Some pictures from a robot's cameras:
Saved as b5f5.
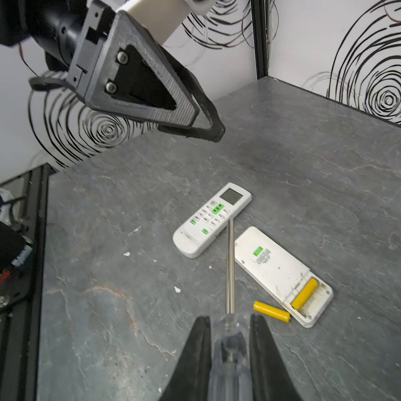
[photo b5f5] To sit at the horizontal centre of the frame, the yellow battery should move left.
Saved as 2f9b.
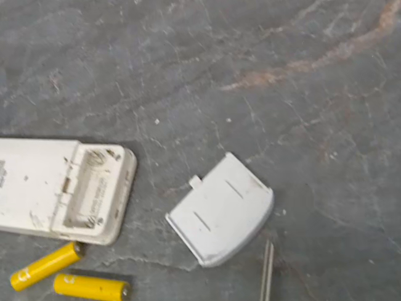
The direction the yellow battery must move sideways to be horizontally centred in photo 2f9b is right.
